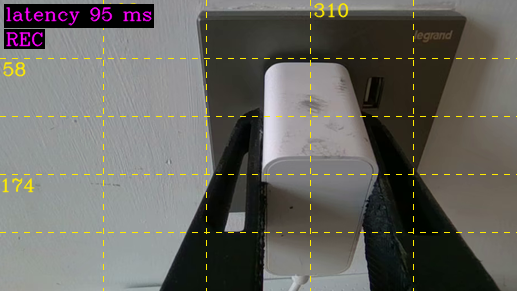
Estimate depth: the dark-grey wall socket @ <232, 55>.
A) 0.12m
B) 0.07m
A)

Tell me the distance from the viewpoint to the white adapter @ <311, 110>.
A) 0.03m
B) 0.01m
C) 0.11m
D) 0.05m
C)

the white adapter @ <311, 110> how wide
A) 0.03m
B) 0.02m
A)

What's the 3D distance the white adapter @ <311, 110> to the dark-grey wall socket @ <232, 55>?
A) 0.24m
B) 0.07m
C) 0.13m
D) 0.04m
D)

